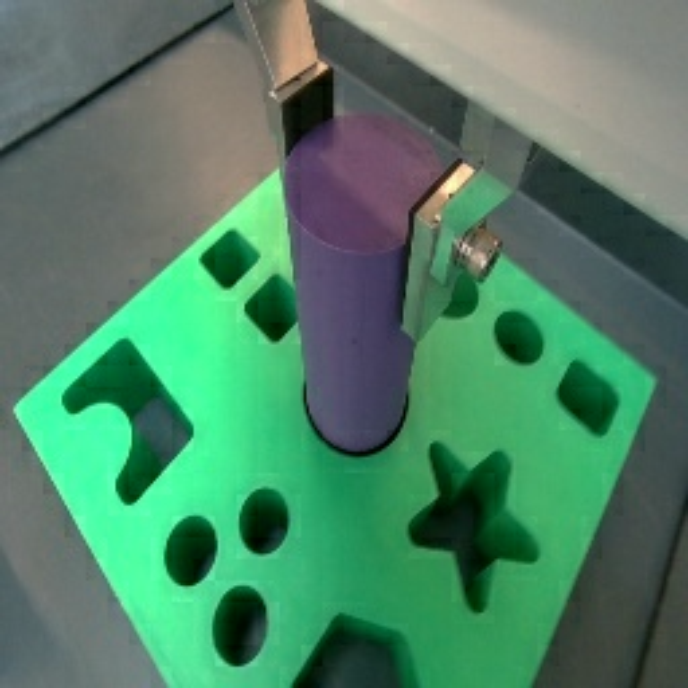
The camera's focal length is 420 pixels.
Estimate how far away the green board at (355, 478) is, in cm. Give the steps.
Real size ~ 25.2 cm
Endpoints: (65, 360), (578, 569)
Apparent size = sqrt((578 - 65)**2 + (569 - 360)**2) = 554 px
Depth = focal length * real size / apparent size = 420 * 25.2 / 554 = 19.1 cm
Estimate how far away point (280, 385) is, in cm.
20.9
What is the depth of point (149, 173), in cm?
34.6
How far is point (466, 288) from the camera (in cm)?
25.0
